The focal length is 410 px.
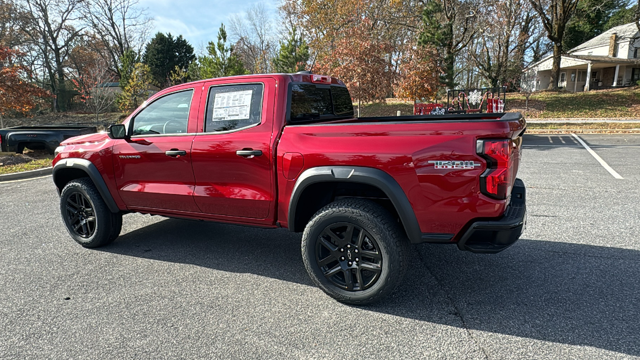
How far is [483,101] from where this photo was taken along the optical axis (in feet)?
56.0

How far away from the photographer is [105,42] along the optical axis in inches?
1460

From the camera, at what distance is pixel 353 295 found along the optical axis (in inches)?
126

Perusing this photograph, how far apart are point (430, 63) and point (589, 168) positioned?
9553 mm

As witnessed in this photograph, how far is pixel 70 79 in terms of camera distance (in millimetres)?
32195

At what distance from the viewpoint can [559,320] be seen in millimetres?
2930

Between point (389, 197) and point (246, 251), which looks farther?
point (246, 251)

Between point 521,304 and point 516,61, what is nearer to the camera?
point 521,304

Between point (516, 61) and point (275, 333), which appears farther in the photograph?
point (516, 61)

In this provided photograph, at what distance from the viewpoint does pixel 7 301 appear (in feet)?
11.1

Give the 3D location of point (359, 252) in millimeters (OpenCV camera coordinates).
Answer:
(310, 568, 3168)

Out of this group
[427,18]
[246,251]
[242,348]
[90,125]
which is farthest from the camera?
[427,18]

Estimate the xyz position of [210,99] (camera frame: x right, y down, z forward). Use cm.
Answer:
(-106, -77, 392)

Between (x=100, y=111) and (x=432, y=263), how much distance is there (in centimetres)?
3295

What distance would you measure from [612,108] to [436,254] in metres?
26.2

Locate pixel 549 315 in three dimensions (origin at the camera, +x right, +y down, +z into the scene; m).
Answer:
(1.69, 0.99, 3.00)

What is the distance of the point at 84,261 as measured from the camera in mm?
4250

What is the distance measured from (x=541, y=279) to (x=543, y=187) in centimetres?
414

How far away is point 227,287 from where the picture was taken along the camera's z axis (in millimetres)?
3582

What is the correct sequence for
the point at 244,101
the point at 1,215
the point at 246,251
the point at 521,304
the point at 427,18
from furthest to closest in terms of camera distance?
1. the point at 427,18
2. the point at 1,215
3. the point at 246,251
4. the point at 244,101
5. the point at 521,304

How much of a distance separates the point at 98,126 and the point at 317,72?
8.87 metres

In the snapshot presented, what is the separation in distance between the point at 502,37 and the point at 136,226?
27.5 m

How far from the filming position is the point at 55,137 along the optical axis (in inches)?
418
